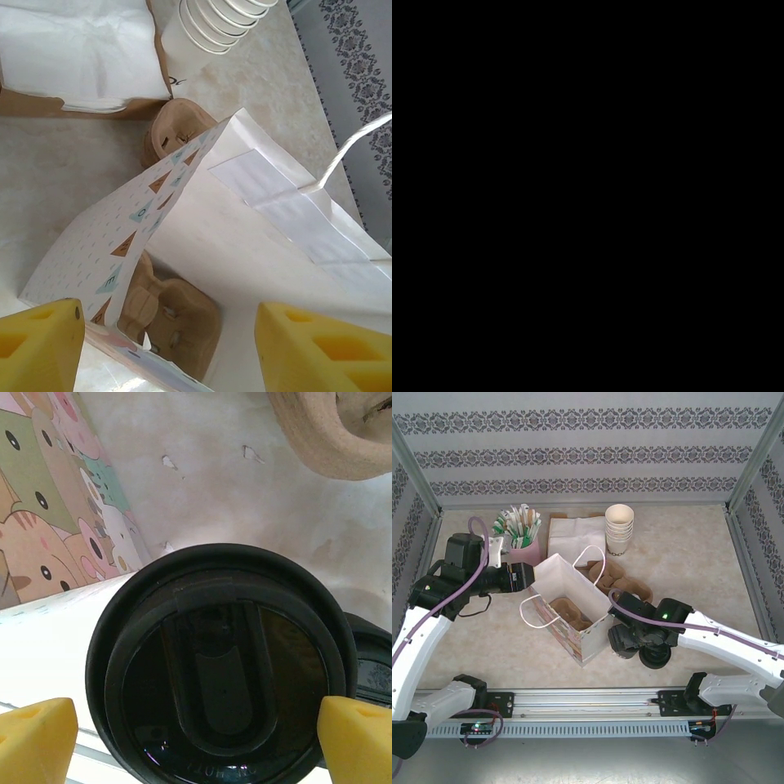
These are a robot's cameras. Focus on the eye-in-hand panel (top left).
Relative to my gripper, is the bag at (x=238, y=237) on the left or the right?
Answer:
right
Camera distance of the cup carrier at (x=169, y=314)?
Answer:
approximately 39.5 cm
How far ahead of your fingertips is the bag at (x=238, y=237), counting only the way the gripper faces?
Answer:
approximately 14.6 cm
